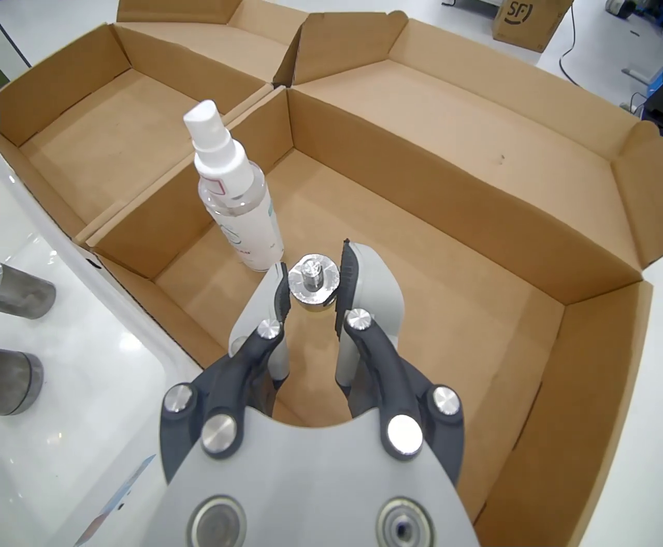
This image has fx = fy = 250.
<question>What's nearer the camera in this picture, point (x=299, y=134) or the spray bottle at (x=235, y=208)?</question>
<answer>the spray bottle at (x=235, y=208)</answer>
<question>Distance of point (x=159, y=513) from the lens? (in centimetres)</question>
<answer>4.4 centimeters</answer>
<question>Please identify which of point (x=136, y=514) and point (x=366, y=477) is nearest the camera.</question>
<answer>point (x=366, y=477)</answer>
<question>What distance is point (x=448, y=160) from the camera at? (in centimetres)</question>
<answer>18.2 centimeters</answer>
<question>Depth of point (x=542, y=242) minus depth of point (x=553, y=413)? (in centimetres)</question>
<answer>2.7 centimeters</answer>
